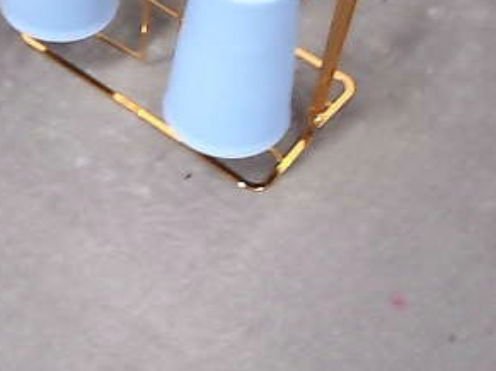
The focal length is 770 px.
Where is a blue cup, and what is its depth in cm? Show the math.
Position in the image: (232, 72)
Edges: (177, 41), (293, 51)
Size in pixels = √((293 - 177)² + (51 - 41)²) = 116 px
Physical size ≈ 6.5 cm
Distance = focal length · physical size / size in pixels = 770 · 6.5 / 116 = 43.1 cm
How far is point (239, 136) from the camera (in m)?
0.465
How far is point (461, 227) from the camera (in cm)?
50.3
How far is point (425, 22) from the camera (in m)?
0.592
